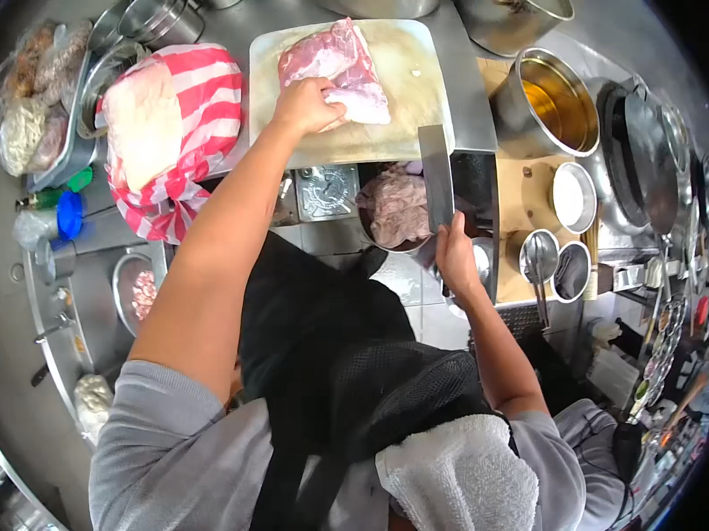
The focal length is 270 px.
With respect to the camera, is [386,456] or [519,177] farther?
[519,177]

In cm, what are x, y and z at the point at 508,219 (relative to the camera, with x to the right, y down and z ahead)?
(37.7, -11.0, 58.5)

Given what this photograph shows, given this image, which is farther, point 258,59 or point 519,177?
point 519,177

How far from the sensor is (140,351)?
0.178m

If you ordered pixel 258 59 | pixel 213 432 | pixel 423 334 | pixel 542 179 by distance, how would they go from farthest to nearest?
pixel 423 334
pixel 542 179
pixel 258 59
pixel 213 432

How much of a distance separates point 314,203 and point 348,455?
3.043 ft

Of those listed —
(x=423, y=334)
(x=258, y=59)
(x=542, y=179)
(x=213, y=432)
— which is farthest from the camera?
(x=423, y=334)

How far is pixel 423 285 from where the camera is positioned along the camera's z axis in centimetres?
144.7

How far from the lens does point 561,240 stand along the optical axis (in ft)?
1.916

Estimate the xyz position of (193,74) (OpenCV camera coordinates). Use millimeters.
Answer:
(-289, -366, 351)

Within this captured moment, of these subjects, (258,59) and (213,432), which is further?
(258,59)

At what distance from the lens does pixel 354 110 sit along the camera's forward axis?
39.2 centimetres

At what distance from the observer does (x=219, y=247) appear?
0.250m

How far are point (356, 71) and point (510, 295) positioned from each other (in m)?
0.608

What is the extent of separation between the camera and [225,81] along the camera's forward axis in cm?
42.6

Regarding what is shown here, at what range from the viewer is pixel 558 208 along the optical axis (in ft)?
1.652

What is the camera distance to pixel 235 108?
46.0cm

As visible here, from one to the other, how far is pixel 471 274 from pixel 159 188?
0.631 m

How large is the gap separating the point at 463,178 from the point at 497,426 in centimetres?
98.0

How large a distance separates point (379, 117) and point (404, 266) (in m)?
1.063

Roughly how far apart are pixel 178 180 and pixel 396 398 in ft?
1.767

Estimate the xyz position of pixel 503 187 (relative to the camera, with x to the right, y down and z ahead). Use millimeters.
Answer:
(366, -188, 576)

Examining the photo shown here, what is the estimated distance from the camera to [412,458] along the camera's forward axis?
5.87 inches
